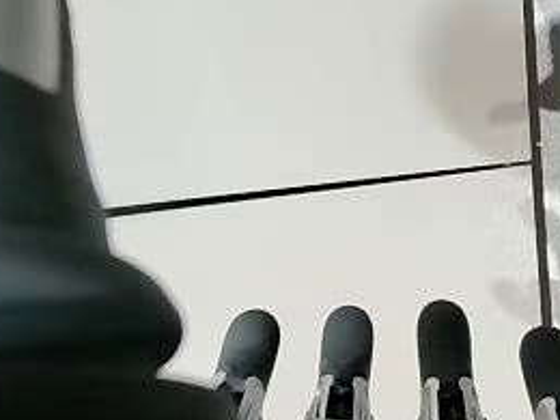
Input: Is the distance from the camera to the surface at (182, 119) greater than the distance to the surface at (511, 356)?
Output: no
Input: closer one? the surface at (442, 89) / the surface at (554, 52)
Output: The surface at (442, 89).
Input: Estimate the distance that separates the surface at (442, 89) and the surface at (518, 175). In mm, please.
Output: It comes to 158 millimetres.
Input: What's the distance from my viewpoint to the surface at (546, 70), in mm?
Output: Estimated at 720 millimetres.
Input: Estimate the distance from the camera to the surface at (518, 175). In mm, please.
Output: The camera is 608 millimetres from the surface at (518, 175).
